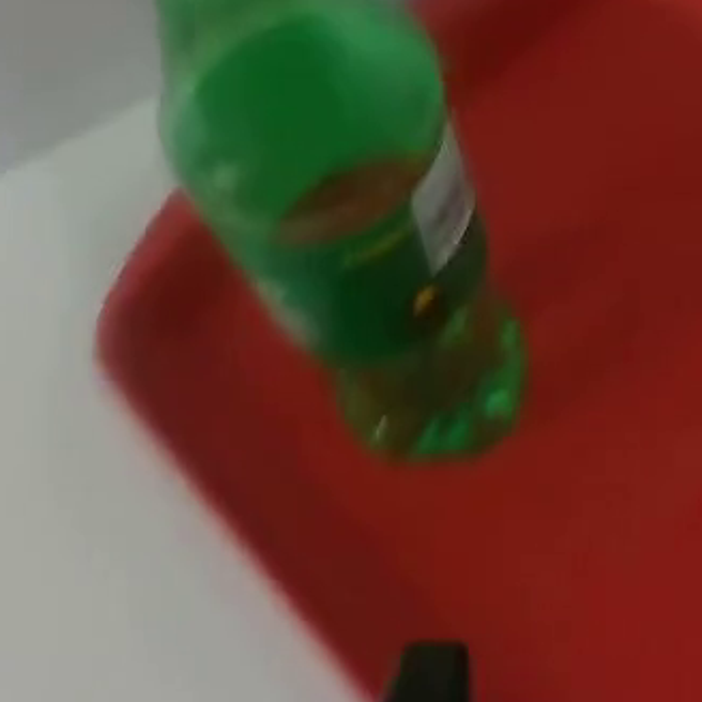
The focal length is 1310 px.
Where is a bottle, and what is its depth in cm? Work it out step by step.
Position in the image: (302, 112)
Endpoints: (176, 174), (443, 94)
Apparent size = √((443 - 176)² + (174 - 94)²) = 279 px
Physical size ≈ 5.8 cm
Distance = focal length · physical size / apparent size = 1310 · 5.8 / 279 = 27.2 cm
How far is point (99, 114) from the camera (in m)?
0.499
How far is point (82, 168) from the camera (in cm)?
49.7
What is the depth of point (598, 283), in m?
0.433
